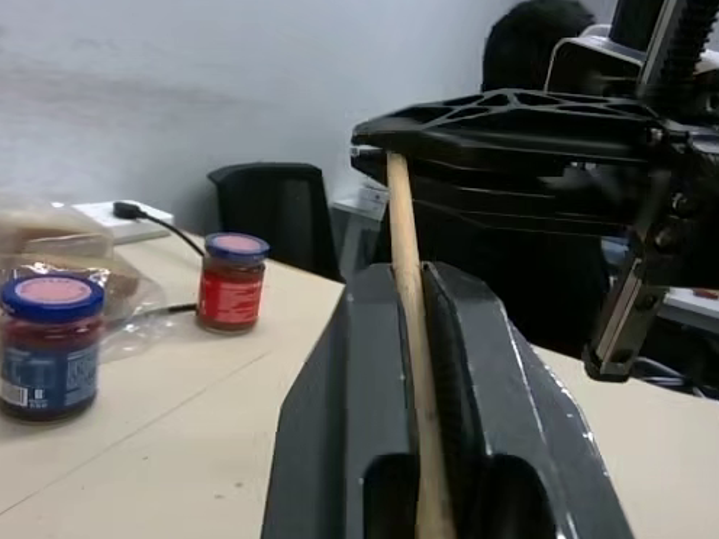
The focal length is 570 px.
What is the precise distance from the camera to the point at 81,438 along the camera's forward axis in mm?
357

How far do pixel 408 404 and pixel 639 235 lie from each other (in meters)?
0.102

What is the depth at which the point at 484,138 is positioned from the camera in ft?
0.421

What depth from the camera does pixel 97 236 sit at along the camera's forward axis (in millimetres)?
530

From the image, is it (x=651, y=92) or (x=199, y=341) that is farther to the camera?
(x=199, y=341)

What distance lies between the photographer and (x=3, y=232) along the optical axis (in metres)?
0.471

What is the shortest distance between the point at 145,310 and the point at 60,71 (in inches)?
15.03

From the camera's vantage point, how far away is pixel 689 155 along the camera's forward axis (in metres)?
0.126

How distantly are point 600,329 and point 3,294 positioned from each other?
359 mm

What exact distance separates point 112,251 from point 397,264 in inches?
20.41

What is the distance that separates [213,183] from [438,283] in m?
0.870

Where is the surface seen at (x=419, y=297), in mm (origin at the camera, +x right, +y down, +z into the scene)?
(9, 4, 89)

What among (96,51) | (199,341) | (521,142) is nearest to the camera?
(521,142)

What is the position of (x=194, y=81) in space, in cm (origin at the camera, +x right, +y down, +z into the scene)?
(-24.9, -28.3, 85.1)

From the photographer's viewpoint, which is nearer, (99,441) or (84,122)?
(99,441)

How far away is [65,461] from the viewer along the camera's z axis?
33.5 centimetres

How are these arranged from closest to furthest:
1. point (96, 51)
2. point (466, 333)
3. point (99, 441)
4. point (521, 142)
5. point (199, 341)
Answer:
point (466, 333) < point (521, 142) < point (99, 441) < point (199, 341) < point (96, 51)

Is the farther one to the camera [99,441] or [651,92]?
[99,441]

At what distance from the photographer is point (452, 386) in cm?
6.9

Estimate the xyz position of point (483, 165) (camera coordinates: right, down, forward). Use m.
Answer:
(0.028, -0.024, 0.131)

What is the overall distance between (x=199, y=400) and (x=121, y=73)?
54.2 centimetres

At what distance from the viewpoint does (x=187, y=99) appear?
33.49 inches

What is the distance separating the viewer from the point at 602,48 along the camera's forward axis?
0.588 ft
